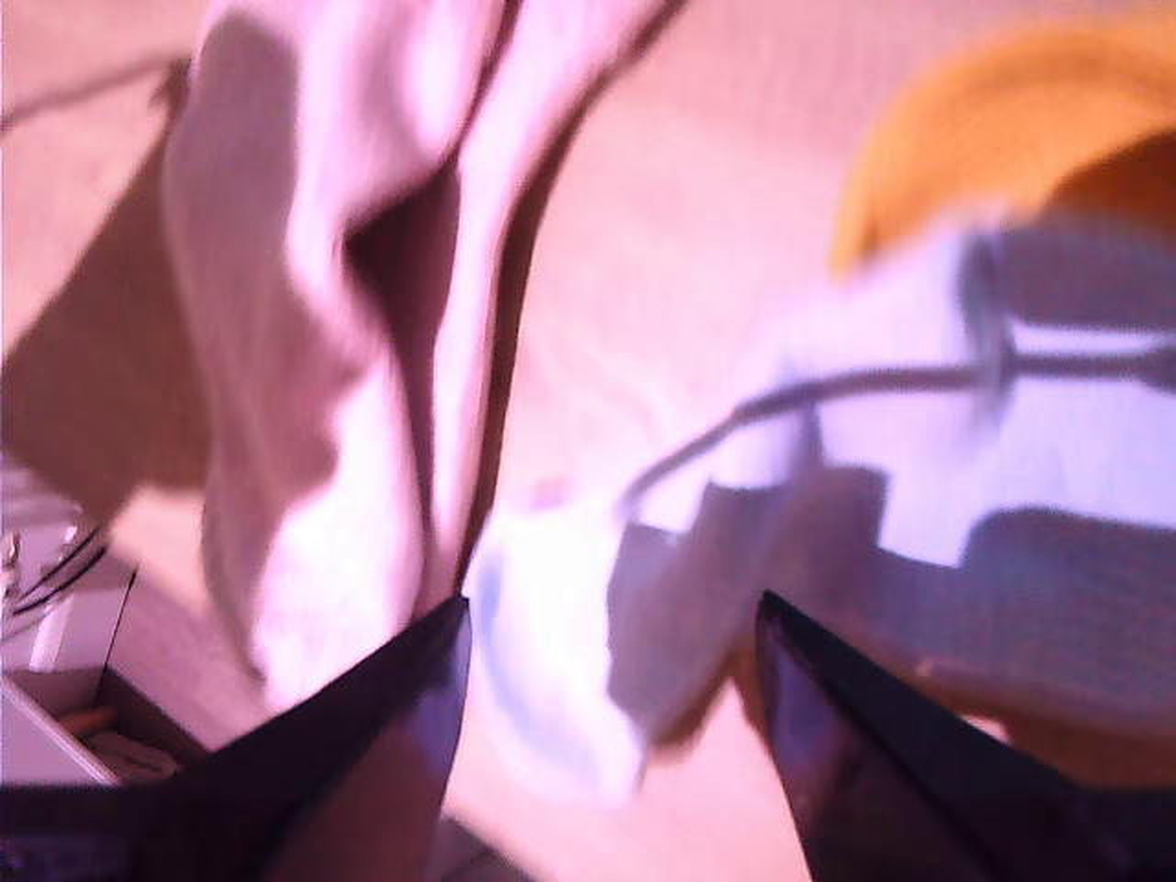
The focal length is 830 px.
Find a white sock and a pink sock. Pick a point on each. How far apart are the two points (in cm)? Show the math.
White sock: pixel (1029, 423), depth ≈ 12.7 cm
Pink sock: pixel (333, 368), depth ≈ 19.0 cm
Difference across the image ≈ 12.7 cm
Depth difference = 19.0 - 12.7 = 6.3 cm
Distance = sqrt(difference across the image^2 + depth difference^2) = sqrt(12.7^2 + 6.3^2) = 14.2 cm
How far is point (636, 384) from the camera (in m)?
0.191
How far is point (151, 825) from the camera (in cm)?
5.4
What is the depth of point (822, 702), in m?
0.101
